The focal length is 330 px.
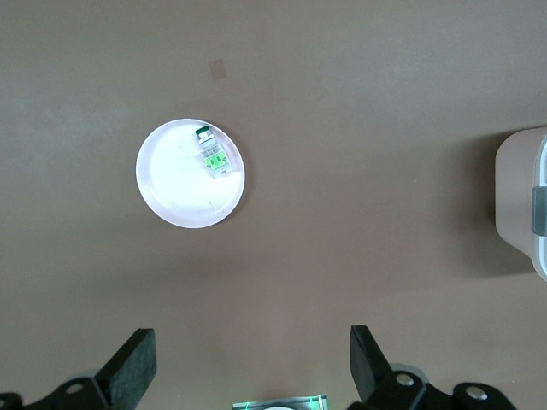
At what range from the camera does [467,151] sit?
553mm

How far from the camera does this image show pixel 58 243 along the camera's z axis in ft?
1.996

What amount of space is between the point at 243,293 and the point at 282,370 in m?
0.183

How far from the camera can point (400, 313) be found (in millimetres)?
623

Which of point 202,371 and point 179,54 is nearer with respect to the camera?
point 179,54

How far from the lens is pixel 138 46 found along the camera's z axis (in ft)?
1.737

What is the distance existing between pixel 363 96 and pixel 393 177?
0.145 meters

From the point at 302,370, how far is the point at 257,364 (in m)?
0.089

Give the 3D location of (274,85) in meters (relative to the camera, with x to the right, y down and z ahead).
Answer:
(-0.003, -0.200, 0.538)

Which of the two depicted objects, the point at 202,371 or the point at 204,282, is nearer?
the point at 204,282

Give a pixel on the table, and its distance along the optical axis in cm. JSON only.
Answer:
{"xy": [252, 363], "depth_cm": 65.6}

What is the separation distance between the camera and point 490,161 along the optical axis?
55.6 cm

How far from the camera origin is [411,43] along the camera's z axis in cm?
51.8

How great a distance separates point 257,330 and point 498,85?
0.596m

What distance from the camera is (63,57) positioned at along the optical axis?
0.536 metres

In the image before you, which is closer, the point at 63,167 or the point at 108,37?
the point at 108,37

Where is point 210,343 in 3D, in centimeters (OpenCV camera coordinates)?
(-12.9, 26.5, 64.9)

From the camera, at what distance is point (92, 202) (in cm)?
59.0
